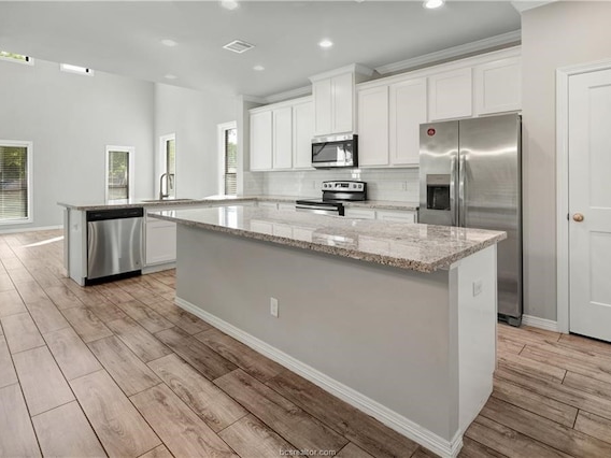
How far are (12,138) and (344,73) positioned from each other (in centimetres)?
760

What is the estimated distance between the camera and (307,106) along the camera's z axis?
542 centimetres

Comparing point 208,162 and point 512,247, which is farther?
point 208,162

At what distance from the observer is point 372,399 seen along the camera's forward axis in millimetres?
1884

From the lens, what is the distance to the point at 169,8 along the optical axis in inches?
123

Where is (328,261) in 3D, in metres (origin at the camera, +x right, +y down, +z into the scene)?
(0.13, 0.18, 2.04)

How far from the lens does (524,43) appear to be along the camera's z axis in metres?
3.03

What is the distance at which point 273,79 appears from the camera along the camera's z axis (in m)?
5.30

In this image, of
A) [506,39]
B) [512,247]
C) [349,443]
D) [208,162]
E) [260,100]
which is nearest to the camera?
[349,443]

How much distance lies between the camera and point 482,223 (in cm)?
315

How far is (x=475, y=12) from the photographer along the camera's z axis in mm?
3228

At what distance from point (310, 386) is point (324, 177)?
4086mm

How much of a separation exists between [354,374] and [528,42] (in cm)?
295

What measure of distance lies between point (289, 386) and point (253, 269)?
823 millimetres

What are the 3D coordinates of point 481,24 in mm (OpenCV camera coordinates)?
(1649, -1920, 3459)

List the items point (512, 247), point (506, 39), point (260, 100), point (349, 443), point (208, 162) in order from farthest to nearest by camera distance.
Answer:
point (208, 162), point (260, 100), point (506, 39), point (512, 247), point (349, 443)

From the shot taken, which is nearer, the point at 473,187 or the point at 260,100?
the point at 473,187

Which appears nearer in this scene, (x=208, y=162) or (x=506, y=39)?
(x=506, y=39)

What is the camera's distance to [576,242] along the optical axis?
281 centimetres

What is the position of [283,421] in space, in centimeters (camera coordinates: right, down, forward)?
(-11, 96, 183)

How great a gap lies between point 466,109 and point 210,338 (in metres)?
3.21

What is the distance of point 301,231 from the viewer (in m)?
2.13

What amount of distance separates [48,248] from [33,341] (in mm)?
4368
